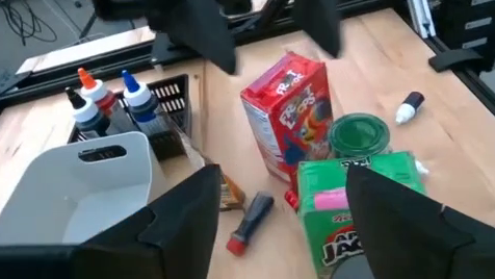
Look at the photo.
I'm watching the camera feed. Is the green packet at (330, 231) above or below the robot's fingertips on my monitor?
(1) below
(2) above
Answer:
(1) below
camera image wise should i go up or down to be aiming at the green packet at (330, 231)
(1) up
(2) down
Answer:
(2) down
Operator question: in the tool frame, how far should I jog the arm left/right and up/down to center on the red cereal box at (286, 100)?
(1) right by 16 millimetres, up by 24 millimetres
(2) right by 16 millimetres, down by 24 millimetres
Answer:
(2) right by 16 millimetres, down by 24 millimetres
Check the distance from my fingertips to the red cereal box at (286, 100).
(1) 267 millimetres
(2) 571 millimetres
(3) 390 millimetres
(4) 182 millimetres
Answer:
(4) 182 millimetres
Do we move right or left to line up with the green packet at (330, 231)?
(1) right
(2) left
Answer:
(1) right
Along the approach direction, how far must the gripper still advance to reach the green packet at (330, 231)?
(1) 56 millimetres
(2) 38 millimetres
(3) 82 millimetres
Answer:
(3) 82 millimetres
